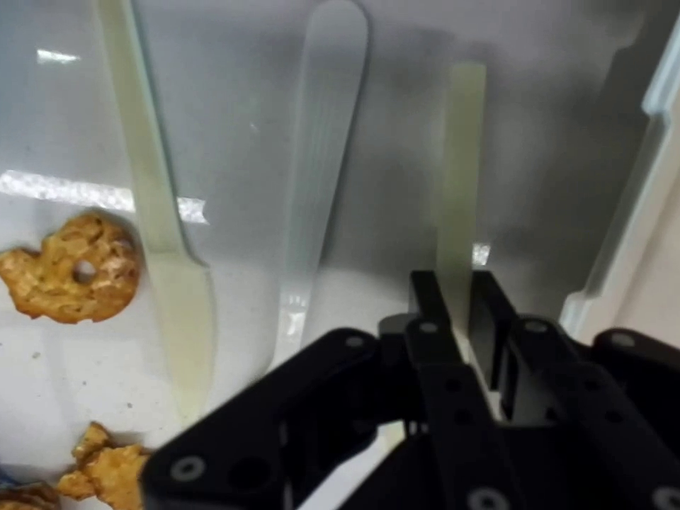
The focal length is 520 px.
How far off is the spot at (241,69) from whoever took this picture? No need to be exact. 15 cm
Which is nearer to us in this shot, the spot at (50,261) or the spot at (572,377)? the spot at (572,377)
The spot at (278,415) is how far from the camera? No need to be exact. 9 cm
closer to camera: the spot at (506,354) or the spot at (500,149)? the spot at (506,354)
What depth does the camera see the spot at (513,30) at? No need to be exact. 15 cm
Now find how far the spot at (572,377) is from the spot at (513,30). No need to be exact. 10 cm
